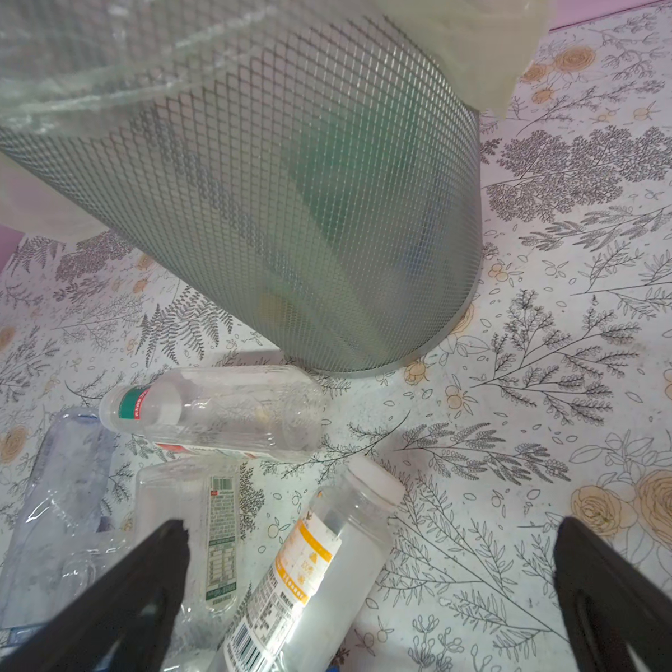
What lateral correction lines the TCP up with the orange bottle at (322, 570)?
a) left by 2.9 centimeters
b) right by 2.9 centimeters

a

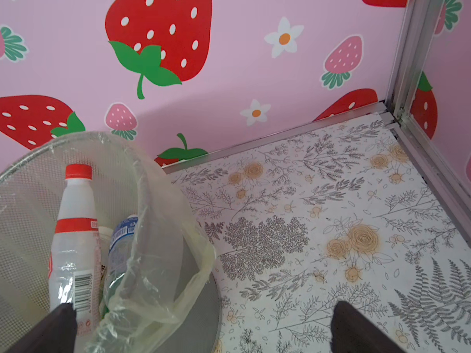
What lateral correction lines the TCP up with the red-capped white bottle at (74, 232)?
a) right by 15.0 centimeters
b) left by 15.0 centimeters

b

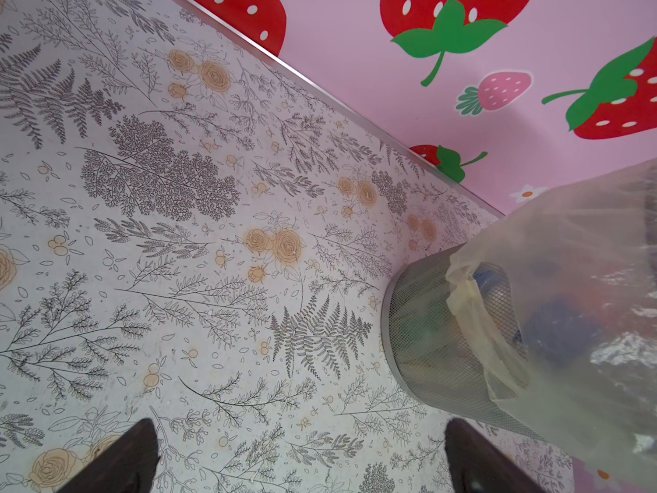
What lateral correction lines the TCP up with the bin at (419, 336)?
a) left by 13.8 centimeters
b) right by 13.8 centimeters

b

